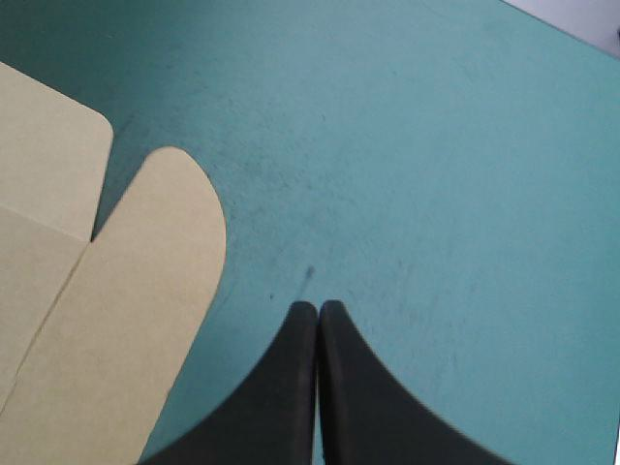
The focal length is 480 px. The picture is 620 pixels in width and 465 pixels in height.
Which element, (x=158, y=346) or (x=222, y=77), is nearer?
(x=158, y=346)

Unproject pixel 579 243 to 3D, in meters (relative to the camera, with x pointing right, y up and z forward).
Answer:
(0.263, -0.033, 0.470)

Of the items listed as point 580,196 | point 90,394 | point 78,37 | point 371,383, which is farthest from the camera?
point 580,196

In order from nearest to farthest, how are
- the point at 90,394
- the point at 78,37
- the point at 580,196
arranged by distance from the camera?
1. the point at 90,394
2. the point at 78,37
3. the point at 580,196

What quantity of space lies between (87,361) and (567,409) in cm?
40.2

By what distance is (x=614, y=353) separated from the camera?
1.483 feet

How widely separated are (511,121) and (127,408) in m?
0.427

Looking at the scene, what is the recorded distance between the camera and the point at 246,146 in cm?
41.3

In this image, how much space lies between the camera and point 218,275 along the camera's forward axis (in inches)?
15.11

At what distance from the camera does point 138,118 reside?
396mm

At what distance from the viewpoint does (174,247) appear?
381mm

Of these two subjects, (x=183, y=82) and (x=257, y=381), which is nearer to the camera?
(x=257, y=381)

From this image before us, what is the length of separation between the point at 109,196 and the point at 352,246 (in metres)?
0.202

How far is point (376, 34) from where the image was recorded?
1.534 feet

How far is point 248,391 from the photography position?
79 millimetres

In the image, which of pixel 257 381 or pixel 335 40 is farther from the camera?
pixel 335 40

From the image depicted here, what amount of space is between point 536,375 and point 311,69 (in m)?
0.341

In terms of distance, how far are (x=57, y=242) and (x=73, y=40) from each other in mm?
168

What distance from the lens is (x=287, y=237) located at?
403mm

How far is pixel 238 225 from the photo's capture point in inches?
15.61

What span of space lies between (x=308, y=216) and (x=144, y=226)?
0.438 ft

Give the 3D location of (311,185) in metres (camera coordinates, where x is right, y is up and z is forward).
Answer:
(0.002, 0.022, 0.419)

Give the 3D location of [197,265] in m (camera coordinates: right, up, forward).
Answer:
(-0.089, -0.045, 0.382)
